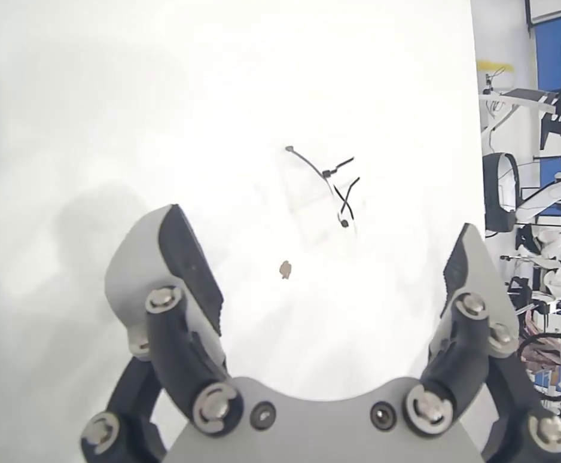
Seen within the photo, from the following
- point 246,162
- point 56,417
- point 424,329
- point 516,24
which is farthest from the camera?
point 516,24

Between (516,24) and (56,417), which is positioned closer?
(56,417)

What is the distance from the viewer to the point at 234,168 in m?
0.19

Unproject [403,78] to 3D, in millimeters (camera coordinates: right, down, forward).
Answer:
(145, -183, 313)

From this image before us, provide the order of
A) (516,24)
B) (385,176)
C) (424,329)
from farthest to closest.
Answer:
(516,24), (424,329), (385,176)

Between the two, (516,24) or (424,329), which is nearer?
(424,329)

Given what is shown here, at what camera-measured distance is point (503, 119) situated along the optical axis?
243.5 cm

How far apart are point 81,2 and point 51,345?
0.15m

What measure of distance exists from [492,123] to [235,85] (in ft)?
9.94

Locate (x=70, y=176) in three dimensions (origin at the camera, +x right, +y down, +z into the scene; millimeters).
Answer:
(-92, -24, 135)

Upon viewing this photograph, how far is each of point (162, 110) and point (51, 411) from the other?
0.15m

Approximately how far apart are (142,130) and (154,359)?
4.68 inches

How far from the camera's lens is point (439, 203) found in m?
0.41

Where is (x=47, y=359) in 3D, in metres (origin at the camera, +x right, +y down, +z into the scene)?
(-0.102, 0.056, 0.137)

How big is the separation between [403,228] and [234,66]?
0.861 feet

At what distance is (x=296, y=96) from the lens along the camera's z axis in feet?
0.70

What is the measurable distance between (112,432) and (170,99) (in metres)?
0.15

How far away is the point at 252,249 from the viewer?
0.20 m

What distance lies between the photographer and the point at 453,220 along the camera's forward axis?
1.480 ft

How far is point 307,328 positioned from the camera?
0.799 ft

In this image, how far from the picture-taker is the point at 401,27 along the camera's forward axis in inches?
11.79

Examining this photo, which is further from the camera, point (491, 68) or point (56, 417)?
point (491, 68)

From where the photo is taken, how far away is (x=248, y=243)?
19.9 cm
